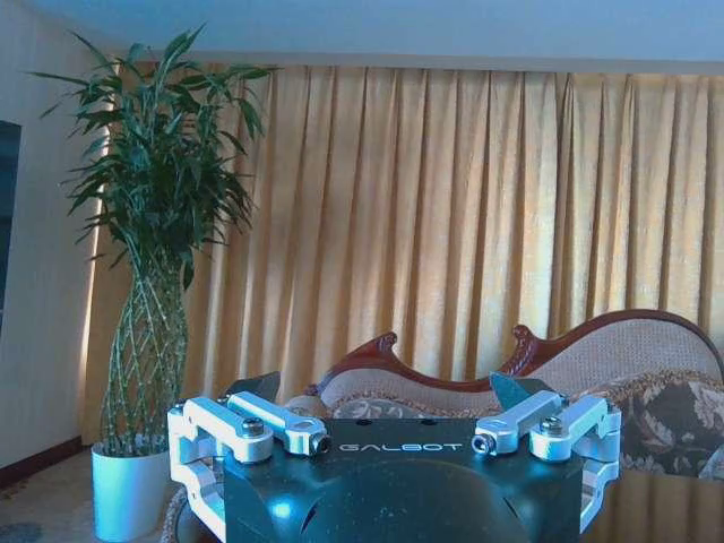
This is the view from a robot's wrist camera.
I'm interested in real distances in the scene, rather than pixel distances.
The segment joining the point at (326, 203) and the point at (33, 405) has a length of 187 cm.
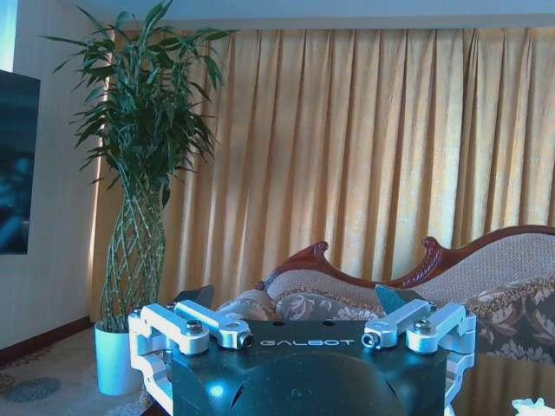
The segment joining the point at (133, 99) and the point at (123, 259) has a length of 86 cm.
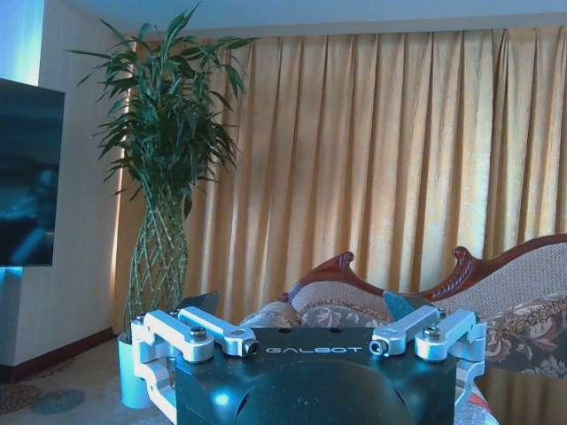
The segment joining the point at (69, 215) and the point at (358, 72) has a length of 217 cm.
